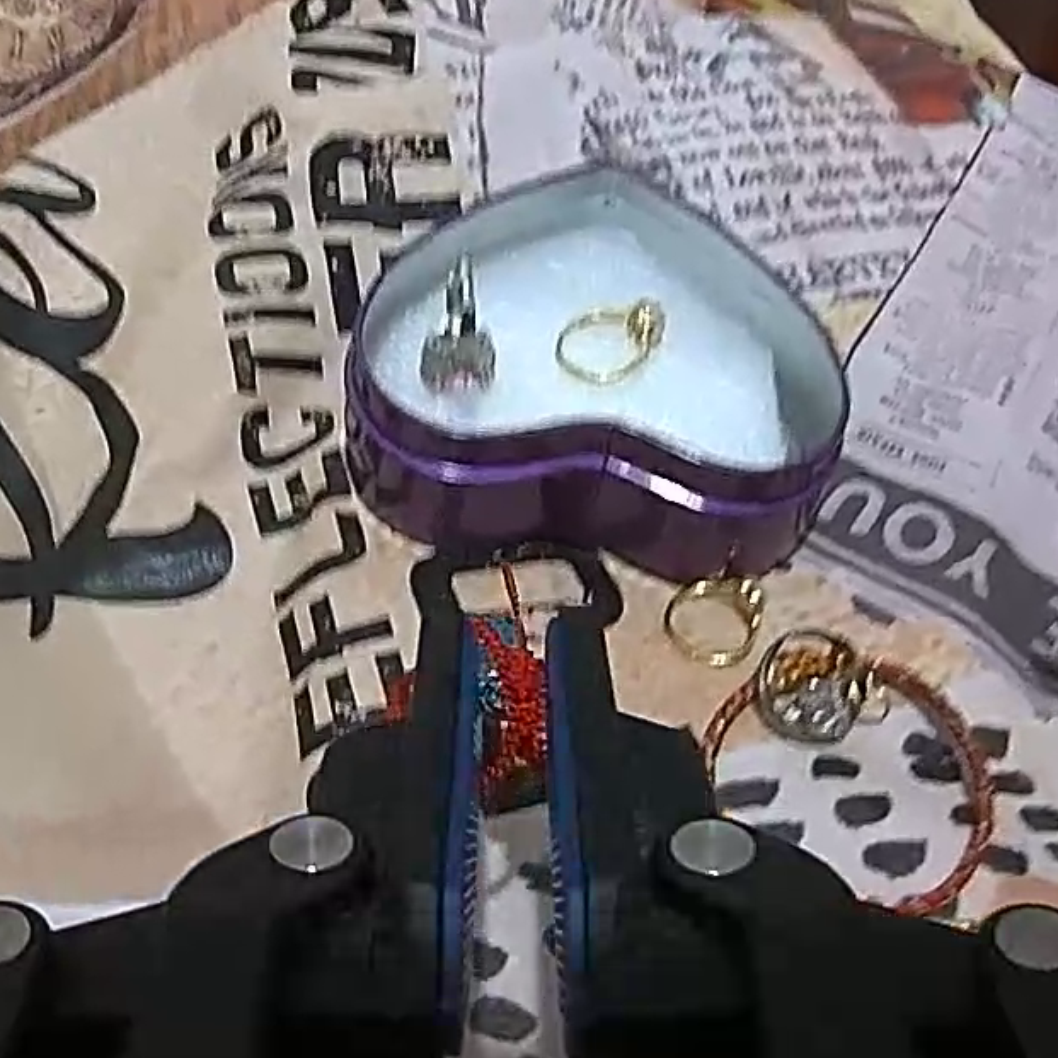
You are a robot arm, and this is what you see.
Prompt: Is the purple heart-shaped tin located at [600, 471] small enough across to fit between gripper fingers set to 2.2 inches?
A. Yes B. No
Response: B.

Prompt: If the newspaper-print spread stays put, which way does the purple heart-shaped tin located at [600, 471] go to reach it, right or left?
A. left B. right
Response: A.

